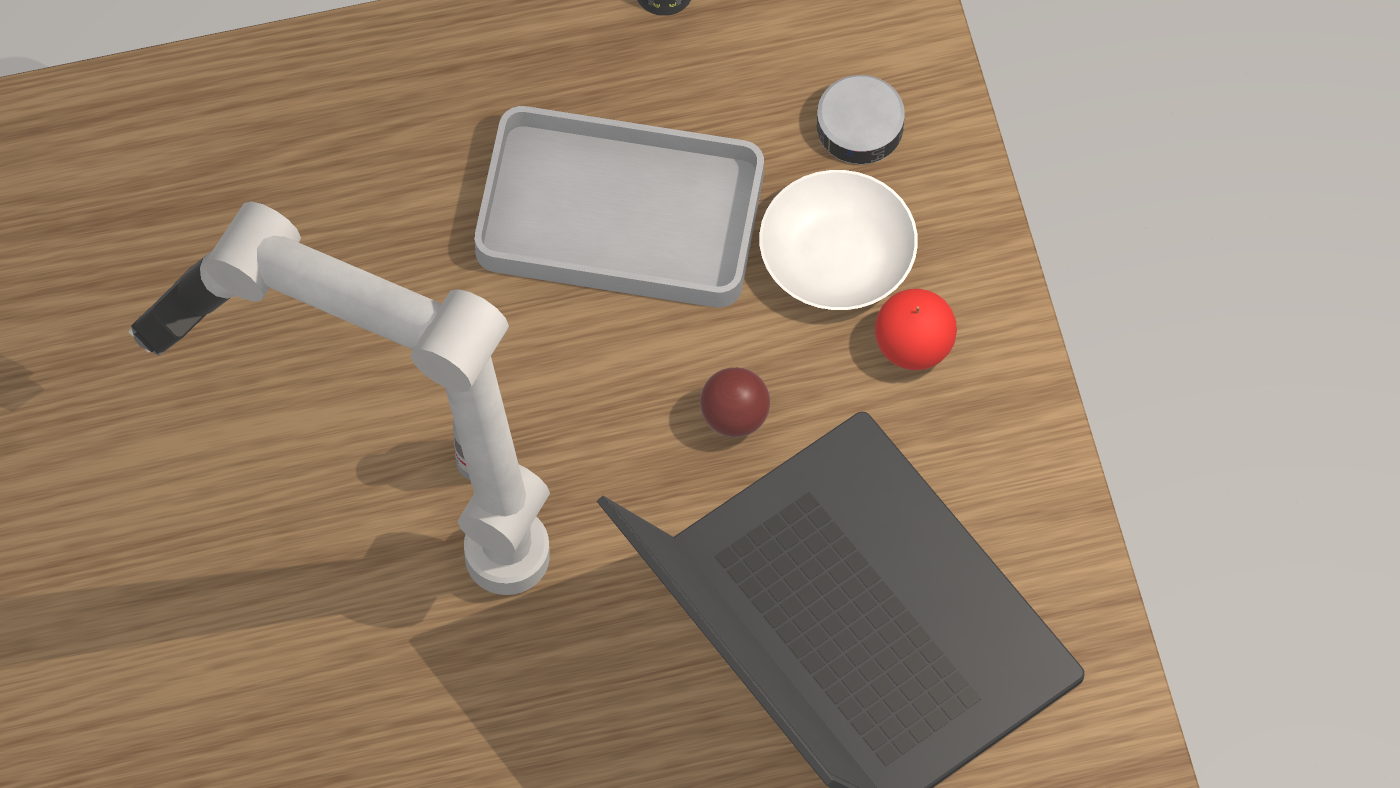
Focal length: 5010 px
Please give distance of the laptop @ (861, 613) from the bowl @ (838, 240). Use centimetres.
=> The direct distance between the laptop @ (861, 613) and the bowl @ (838, 240) works out to 40 cm.
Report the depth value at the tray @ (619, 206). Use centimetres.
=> From where the picture was taken, the tray @ (619, 206) is about 486 cm away.
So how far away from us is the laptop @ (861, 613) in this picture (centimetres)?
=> The laptop @ (861, 613) appears at a camera distance of 467 cm.
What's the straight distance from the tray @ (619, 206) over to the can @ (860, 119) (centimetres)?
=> The 3D distance between the tray @ (619, 206) and the can @ (860, 119) comes to 25 cm.
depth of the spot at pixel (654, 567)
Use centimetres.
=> Judging by eye, the spot at pixel (654, 567) is 447 cm from the camera.
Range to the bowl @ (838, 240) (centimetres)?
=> The distance between the lens and the bowl @ (838, 240) is 485 cm.
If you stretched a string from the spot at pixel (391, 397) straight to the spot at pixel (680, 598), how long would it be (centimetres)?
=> The distance from the spot at pixel (391, 397) to the spot at pixel (680, 598) is 45 cm.
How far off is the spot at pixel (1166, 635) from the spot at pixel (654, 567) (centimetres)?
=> distance from the spot at pixel (654, 567) to the spot at pixel (1166, 635) is roughly 136 cm
